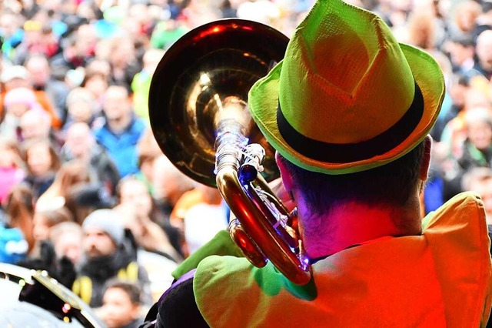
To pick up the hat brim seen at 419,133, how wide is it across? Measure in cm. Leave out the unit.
26.0
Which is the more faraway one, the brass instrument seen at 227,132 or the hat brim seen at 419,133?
brass instrument
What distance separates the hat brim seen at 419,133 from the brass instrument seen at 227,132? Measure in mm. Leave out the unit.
394
